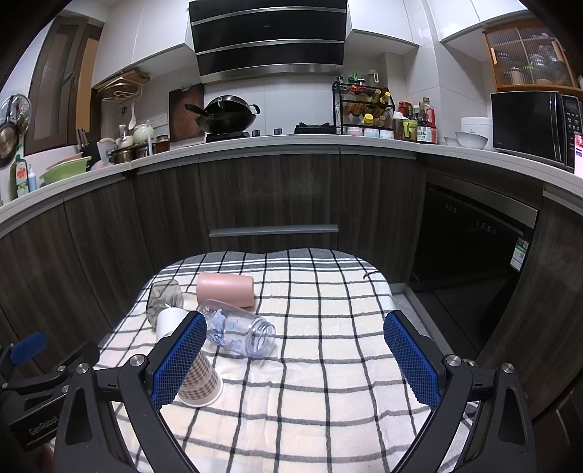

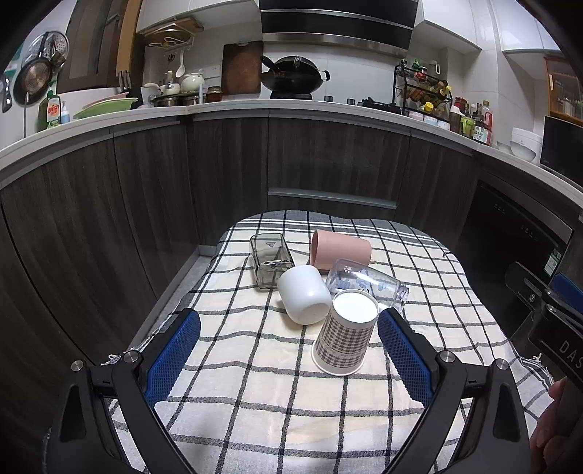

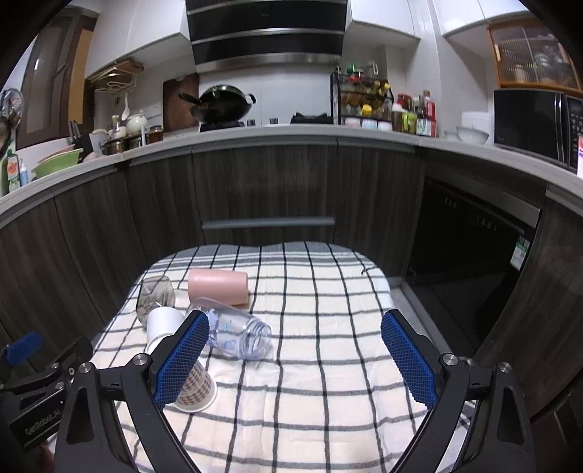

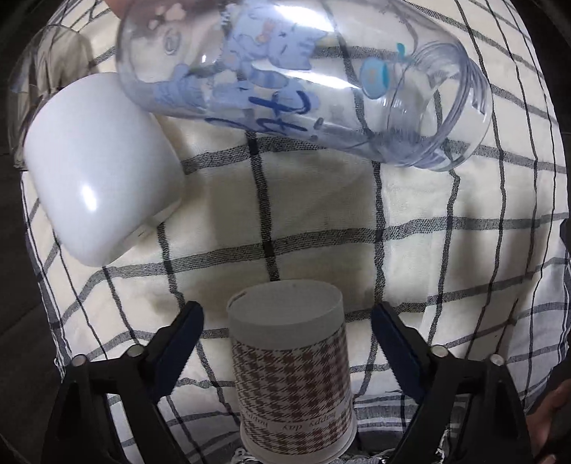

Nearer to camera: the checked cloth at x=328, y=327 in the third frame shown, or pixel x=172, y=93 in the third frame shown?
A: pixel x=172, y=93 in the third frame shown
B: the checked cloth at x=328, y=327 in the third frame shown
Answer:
B: the checked cloth at x=328, y=327 in the third frame shown
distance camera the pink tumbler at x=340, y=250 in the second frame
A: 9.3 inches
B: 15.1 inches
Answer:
B: 15.1 inches
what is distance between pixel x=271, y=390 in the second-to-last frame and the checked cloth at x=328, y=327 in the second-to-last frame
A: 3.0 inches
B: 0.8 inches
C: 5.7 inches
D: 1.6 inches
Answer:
C: 5.7 inches
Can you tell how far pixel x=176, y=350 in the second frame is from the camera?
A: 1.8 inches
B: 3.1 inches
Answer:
B: 3.1 inches
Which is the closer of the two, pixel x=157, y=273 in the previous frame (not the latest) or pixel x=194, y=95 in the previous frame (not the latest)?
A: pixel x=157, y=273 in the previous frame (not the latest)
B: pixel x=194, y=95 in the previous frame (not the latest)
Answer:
A: pixel x=157, y=273 in the previous frame (not the latest)
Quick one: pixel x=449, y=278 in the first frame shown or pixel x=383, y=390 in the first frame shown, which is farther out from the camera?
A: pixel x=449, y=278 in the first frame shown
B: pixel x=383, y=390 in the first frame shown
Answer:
A: pixel x=449, y=278 in the first frame shown
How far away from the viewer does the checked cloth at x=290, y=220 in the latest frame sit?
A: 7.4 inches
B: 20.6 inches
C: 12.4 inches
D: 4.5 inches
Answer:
D: 4.5 inches
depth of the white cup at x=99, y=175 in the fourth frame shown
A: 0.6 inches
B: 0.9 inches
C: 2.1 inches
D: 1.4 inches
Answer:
C: 2.1 inches
